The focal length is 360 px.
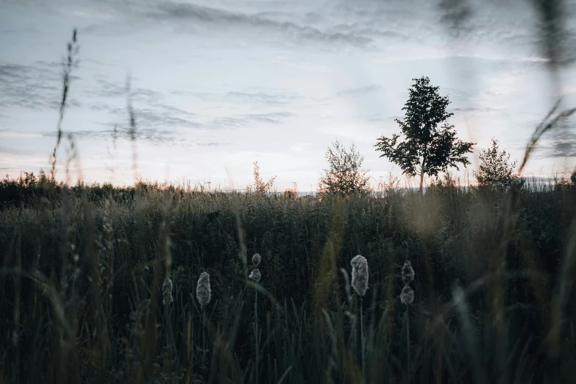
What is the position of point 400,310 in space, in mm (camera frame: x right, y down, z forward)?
(1085, 1145, 3514)

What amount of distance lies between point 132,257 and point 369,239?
371cm

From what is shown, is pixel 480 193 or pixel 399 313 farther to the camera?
pixel 480 193

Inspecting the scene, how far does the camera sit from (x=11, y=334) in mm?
1958

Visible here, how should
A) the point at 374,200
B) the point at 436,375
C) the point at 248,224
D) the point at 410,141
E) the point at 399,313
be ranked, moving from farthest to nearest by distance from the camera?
the point at 410,141
the point at 374,200
the point at 248,224
the point at 399,313
the point at 436,375

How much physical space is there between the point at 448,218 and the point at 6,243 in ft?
24.9

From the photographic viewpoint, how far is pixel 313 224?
6.14 metres

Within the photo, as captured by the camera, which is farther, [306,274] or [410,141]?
[410,141]

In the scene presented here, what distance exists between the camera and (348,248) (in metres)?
5.25

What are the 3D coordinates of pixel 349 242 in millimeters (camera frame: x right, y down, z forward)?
(913, 744, 5387)

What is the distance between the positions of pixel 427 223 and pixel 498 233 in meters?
5.01

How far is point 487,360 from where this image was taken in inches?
74.9

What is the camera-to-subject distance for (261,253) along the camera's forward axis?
5.34 meters

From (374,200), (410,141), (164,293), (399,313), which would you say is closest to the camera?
(164,293)

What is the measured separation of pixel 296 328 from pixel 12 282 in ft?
14.1

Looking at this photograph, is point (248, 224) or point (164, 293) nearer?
point (164, 293)

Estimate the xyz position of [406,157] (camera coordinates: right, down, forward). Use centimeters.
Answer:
(1086, -320, 3344)

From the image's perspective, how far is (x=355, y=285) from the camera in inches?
61.5

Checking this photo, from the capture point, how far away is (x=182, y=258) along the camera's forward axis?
5.61 m

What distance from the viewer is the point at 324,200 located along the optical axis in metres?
8.79

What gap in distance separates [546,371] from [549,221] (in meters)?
3.58

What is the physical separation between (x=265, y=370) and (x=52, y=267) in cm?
183

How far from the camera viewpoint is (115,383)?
175 cm
